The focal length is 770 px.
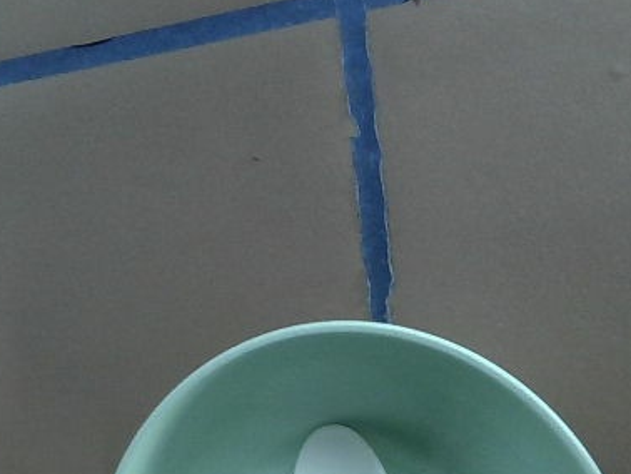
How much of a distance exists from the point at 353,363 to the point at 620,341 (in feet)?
0.277

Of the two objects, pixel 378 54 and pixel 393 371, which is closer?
pixel 393 371

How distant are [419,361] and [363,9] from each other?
0.419 feet

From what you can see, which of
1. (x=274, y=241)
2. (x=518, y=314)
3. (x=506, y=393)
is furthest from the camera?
(x=274, y=241)

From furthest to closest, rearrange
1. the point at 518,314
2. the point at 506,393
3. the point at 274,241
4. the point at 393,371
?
the point at 274,241, the point at 518,314, the point at 393,371, the point at 506,393

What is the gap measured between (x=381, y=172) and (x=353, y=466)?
0.094m

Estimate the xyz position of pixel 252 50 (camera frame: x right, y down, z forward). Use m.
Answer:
(-0.022, -0.064, 0.271)

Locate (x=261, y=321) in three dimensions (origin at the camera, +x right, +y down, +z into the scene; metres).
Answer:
(-0.018, 0.028, 0.257)

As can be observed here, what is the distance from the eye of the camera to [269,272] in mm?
258

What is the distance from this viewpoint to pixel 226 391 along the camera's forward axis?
20.8cm

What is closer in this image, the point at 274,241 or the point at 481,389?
the point at 481,389

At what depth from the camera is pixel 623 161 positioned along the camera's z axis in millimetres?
238

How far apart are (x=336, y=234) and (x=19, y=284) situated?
11.9 cm

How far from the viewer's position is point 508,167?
245mm

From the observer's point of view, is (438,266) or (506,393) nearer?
(506,393)

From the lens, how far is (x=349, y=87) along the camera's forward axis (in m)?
0.261

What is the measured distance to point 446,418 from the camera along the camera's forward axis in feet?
0.694

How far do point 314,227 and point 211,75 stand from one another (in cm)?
6.6

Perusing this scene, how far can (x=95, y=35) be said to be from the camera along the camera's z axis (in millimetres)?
286

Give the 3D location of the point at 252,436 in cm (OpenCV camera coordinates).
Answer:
(-1.9, 6.0, 22.7)

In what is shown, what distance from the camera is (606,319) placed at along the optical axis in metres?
0.232

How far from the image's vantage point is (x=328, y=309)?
252 mm

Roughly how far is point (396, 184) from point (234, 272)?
6.2 centimetres
